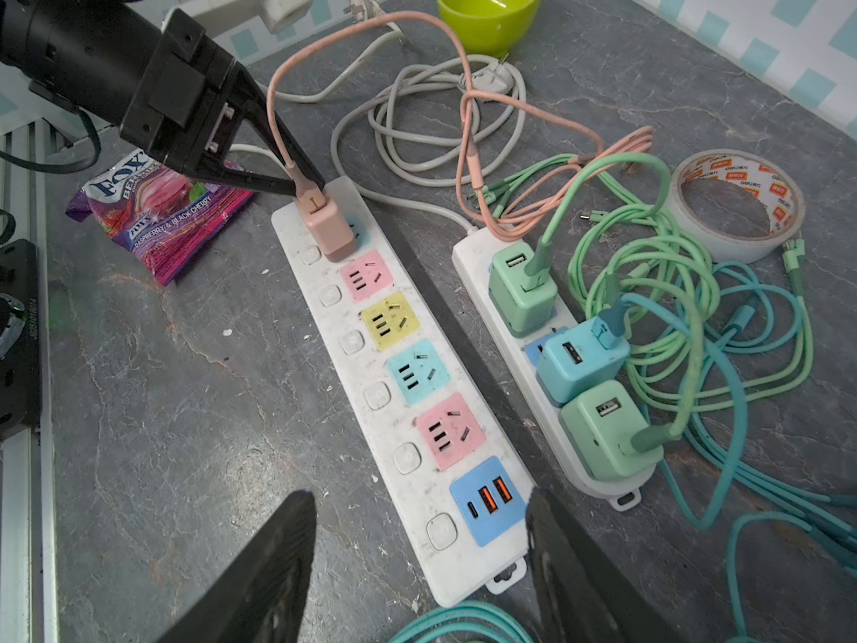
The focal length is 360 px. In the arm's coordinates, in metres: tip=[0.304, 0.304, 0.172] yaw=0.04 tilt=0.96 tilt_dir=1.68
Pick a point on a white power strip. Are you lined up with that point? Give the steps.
White power strip: pixel (453, 472)
Spot straight below the gripper: (444, 521)
Error right in the picture ≈ 0.006 m
Error up in the picture ≈ 0.024 m
Picture right, in the arm's axes = (cos(yaw), sin(yaw)) = (cos(0.04), sin(0.04)) = (0.999, 0.040)
Picture up, in the arm's axes = (-sin(yaw), cos(yaw)) = (-0.040, 0.999)
Move = error right × picture right + error up × picture up = 0.006 × (0.999, 0.040) + 0.024 × (-0.040, 0.999) = (0.005, 0.024) m
Target = tip + move = (0.304, 0.304) + (0.005, 0.024) = (0.309, 0.328) m
Distance to move = √(0.005² + 0.024²) = 0.025 m
Lined up (within 0.02 m)? 0.025 ≥ 0.02, so no
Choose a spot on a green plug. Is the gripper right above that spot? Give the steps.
Green plug: pixel (522, 286)
Spot straight below the gripper: (444, 521)
Error right in the picture ≈ 0.050 m
Error up in the picture ≈ 0.112 m
Picture right, in the arm's axes = (cos(yaw), sin(yaw)) = (cos(0.04), sin(0.04)) = (0.999, 0.040)
Picture up, in the arm's axes = (-sin(yaw), cos(yaw)) = (-0.040, 0.999)
Move = error right × picture right + error up × picture up = 0.050 × (0.999, 0.040) + 0.112 × (-0.040, 0.999) = (0.045, 0.114) m
Target = tip + move = (0.304, 0.304) + (0.045, 0.114) = (0.349, 0.418) m
Distance to move = √(0.045² + 0.114²) = 0.123 m
Lined up (within 0.02 m)? 0.123 ≥ 0.02, so no
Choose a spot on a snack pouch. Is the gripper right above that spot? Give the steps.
Snack pouch: pixel (159, 214)
Spot straight below the gripper: (444, 521)
Error right in the picture ≈ -0.257 m
Error up in the picture ≈ 0.228 m
Picture right, in the arm's axes = (cos(yaw), sin(yaw)) = (cos(0.04), sin(0.04)) = (0.999, 0.040)
Picture up, in the arm's axes = (-sin(yaw), cos(yaw)) = (-0.040, 0.999)
Move = error right × picture right + error up × picture up = -0.257 × (0.999, 0.040) + 0.228 × (-0.040, 0.999) = (-0.266, 0.217) m
Target = tip + move = (0.304, 0.304) + (-0.266, 0.217) = (0.038, 0.521) m
Distance to move = √((-0.266)² + 0.217²) = 0.343 m
Lined up (within 0.02 m)? 0.343 ≥ 0.02, so no
